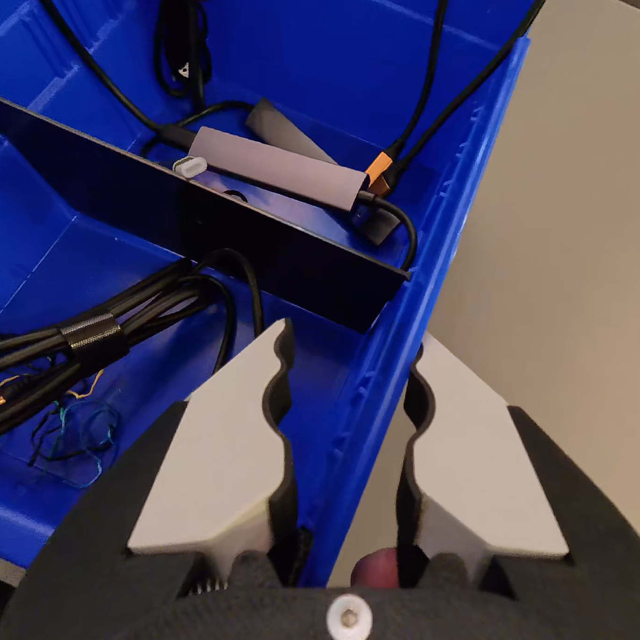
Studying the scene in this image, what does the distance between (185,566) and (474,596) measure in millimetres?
44

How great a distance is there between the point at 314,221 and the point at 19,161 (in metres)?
0.144

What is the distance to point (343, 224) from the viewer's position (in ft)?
0.772

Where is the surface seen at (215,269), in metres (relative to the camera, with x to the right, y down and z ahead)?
(-0.055, -0.025, 0.212)

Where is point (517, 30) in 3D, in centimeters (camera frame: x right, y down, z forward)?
(8.7, -12.4, 17.4)

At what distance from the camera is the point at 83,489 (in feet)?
0.579

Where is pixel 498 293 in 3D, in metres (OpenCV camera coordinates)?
(0.114, -0.014, 0.233)

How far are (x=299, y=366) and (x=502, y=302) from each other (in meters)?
0.133

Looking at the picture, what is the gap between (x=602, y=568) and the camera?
5.2cm

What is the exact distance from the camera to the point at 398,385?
0.110m

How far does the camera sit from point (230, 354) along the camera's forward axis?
19.6cm

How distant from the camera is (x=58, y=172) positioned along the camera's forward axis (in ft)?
0.648

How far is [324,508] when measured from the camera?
0.355 feet

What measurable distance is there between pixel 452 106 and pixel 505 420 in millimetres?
169

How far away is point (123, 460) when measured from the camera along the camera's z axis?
0.252 feet

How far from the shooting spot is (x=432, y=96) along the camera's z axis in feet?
0.753
